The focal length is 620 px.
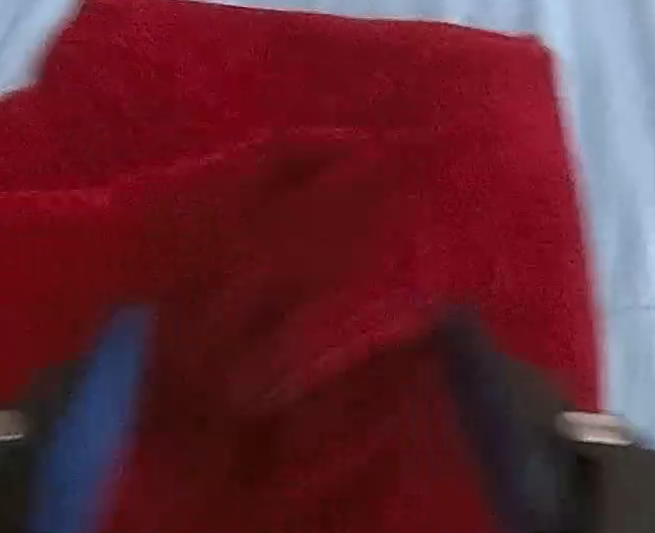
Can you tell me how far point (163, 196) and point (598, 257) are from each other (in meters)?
0.124

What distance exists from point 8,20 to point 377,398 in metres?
0.219

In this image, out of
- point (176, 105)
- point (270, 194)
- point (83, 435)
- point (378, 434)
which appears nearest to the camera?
point (83, 435)

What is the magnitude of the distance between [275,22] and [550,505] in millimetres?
174

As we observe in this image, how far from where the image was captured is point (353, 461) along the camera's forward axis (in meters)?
0.138

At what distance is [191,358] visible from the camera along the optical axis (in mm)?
151

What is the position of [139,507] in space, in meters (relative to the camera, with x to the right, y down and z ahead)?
(-0.046, 0.063, 0.146)

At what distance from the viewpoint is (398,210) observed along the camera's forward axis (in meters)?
0.158

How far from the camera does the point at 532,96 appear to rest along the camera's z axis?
163mm

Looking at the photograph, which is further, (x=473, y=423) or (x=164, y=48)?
(x=164, y=48)

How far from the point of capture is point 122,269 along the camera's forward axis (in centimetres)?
16.2

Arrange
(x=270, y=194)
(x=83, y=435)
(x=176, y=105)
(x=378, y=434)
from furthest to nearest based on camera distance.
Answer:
(x=176, y=105), (x=270, y=194), (x=378, y=434), (x=83, y=435)

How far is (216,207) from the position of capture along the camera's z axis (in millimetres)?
162

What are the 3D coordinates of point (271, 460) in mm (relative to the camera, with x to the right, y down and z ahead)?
(-13, 47, 143)

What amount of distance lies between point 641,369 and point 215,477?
0.116 meters

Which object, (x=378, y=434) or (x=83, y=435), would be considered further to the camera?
(x=378, y=434)

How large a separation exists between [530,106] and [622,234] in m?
0.047

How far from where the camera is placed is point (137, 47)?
0.194 metres

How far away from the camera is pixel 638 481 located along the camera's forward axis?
7.1 cm

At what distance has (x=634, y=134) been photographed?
0.577ft

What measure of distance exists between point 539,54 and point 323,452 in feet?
0.409

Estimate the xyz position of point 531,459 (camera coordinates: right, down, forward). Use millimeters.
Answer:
(28, 28, 80)

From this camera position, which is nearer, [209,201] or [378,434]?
[378,434]
